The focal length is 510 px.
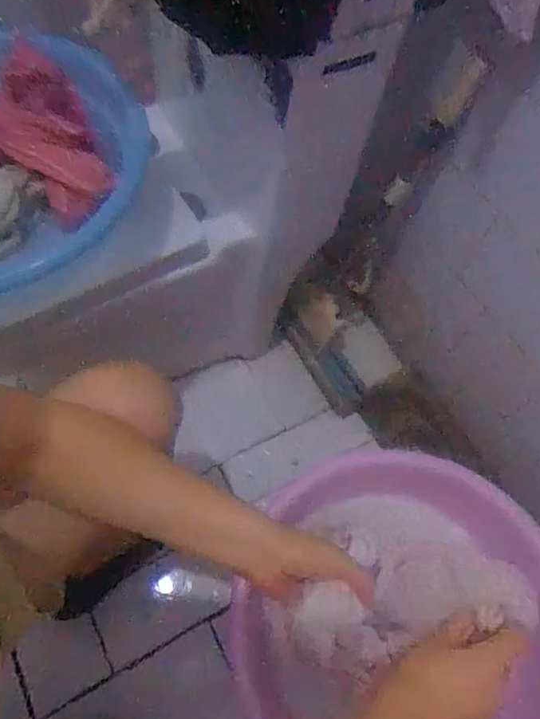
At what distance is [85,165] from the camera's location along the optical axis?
607mm

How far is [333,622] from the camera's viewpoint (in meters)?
0.481

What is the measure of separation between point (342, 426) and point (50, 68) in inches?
31.11

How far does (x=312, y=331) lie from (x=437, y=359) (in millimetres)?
248

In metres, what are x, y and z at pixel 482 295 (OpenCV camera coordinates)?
(0.365, -0.111, 0.897)

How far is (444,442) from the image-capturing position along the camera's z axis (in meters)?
1.017

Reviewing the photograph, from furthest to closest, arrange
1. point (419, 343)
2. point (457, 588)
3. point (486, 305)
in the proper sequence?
point (419, 343) → point (486, 305) → point (457, 588)

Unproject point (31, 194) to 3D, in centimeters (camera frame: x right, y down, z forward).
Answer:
(-29.2, -20.2, 61.2)

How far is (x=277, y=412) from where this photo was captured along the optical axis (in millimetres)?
1096

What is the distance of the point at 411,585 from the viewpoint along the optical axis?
0.593 meters

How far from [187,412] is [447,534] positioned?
626 millimetres

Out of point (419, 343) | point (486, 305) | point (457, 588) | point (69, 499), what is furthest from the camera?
point (419, 343)

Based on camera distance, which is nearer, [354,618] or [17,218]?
[354,618]

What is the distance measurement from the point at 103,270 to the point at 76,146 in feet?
0.504

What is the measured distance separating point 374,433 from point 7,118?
32.36 inches

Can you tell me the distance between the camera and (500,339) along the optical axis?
924 millimetres

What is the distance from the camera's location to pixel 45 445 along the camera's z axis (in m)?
0.447

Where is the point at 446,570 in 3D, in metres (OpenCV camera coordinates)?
(0.195, 0.234, 0.590)

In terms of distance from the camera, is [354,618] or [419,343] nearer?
[354,618]

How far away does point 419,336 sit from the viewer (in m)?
0.999

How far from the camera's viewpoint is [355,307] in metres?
1.023

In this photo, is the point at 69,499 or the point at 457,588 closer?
the point at 69,499

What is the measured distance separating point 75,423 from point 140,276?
279 millimetres
